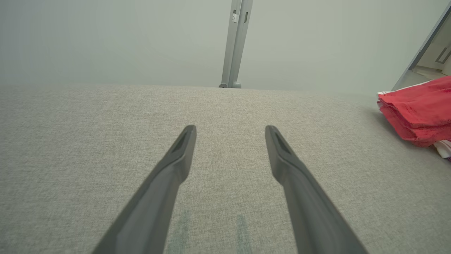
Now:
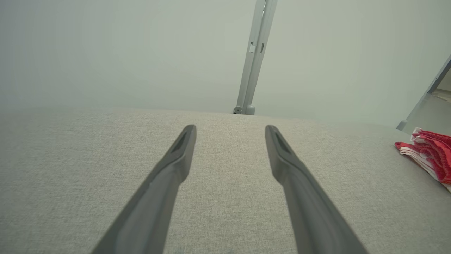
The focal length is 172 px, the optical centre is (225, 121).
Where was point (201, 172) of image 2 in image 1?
hidden
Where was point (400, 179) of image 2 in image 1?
[390, 142]
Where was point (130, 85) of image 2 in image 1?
[102, 62]
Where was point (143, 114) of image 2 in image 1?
[113, 87]
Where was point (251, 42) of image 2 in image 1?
[233, 10]
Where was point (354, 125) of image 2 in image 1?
[342, 94]
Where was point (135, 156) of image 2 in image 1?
[100, 129]
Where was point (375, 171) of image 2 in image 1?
[365, 136]
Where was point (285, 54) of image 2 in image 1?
[271, 24]
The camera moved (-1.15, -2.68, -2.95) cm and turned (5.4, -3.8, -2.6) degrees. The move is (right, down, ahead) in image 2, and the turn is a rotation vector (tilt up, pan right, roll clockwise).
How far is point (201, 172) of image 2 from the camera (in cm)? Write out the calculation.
In image 1: hidden, so can't triangulate
Depth by eye ~ 23.8 cm
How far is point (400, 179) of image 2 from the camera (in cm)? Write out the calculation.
In image 1: (390, 142)
Lens distortion: too large to triangulate
Depth by eye ~ 28.8 cm
